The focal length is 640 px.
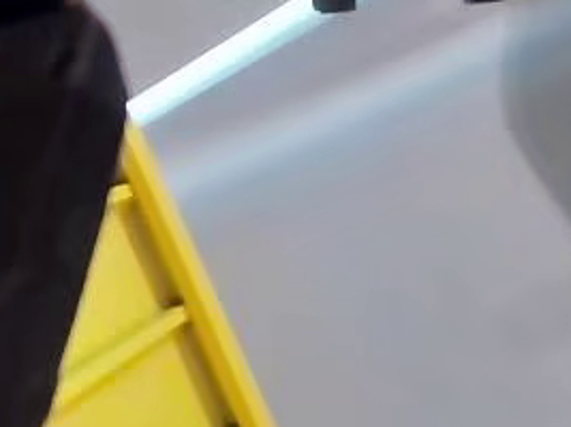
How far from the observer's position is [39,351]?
2.75 inches

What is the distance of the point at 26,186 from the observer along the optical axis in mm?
59

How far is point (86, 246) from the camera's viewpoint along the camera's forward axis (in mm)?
72

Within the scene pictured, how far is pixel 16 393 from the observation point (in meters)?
0.068
